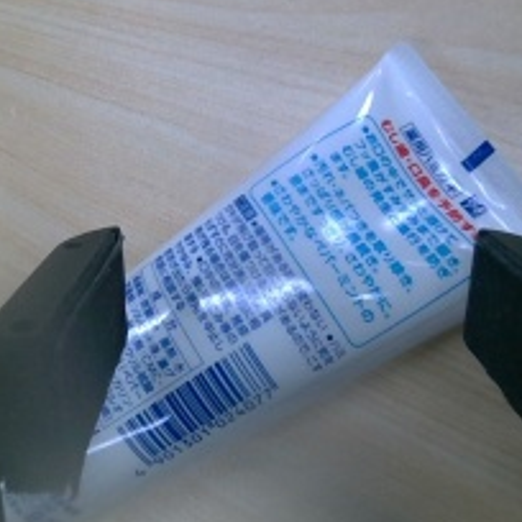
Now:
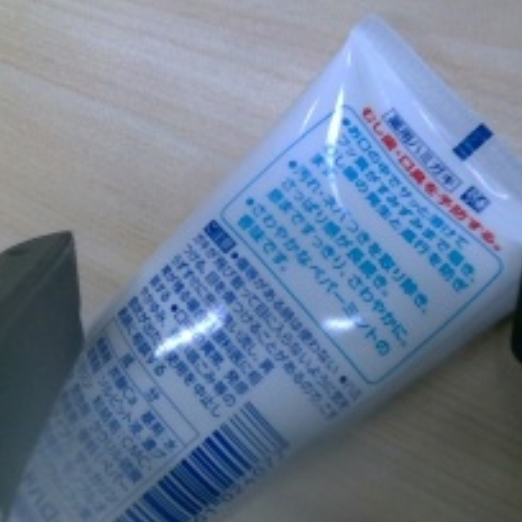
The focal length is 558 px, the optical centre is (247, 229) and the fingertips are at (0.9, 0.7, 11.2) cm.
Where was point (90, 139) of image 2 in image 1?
[130, 144]
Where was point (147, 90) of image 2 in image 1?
[175, 101]
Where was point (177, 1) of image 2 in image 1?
[199, 27]
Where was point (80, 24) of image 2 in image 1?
[120, 50]
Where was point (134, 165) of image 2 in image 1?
[165, 163]
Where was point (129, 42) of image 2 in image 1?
[160, 62]
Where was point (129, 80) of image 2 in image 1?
[160, 94]
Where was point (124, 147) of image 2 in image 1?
[157, 149]
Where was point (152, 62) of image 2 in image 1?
[178, 78]
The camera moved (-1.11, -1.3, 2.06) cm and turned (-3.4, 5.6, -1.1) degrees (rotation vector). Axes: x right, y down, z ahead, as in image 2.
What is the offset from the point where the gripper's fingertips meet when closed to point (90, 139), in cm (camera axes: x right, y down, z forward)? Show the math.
Match in image 1: (130, 144)
Lens distortion: small
Without the rotation = (130, 144) rotated by (3.4, -5.6, 1.1) degrees = (72, 104)
Parallax in y = 104 - 139 = -35 px
Pixels from centre = 104 - 229 = -125 px
Depth = (focal length * move down - pixels from centre * move ahead) / parallax = (558 * (-1.3) - (-125) * 2.06) / (-35) = (-725.4 - (-257.5)) / (-35) = -467.9 / (-35) = 13.4 cm
Right of the camera = (x - centre x) * depth / focal length = (90 - 247) * 13.4 / 558 = -3.8 cm
Down from the camera = (y - centre y) * depth / focal length = (139 - 229) * 13.4 / 558 = -2.2 cm
From the fingertips = (right, down, depth) - fingertips = (-3.8, -2.2, 13.4) - (0.9, 0.7, 11.2) = (-4.7, -2.9, 2.2) cm
Between the fingers? no
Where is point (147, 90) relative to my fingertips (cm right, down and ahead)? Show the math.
Match in image 1: (175, 101)
Lens distortion: small
Without the rotation = (175, 101) rotated by (3.4, -5.6, 1.1) degrees = (120, 61)
Parallax in y = 61 - 90 = -29 px
Pixels from centre = 61 - 229 = -168 px
Depth = (focal length * move down - pixels from centre * move ahead) / parallax = (558 * (-1.3) - (-168) * 2.06) / (-29) = (-725.4 - (-346.08)) / (-29) = -379.32 / (-29) = 13.1 cm
Right of the camera = (x - centre x) * depth / focal length = (147 - 247) * 13.1 / 558 = -2.3 cm
Down from the camera = (y - centre y) * depth / focal length = (90 - 229) * 13.1 / 558 = -3.3 cm
From the fingertips = (right, down, depth) - fingertips = (-2.3, -3.3, 13.1) - (0.9, 0.7, 11.2) = (-3.2, -4.0, 1.9) cm
Between the fingers? no
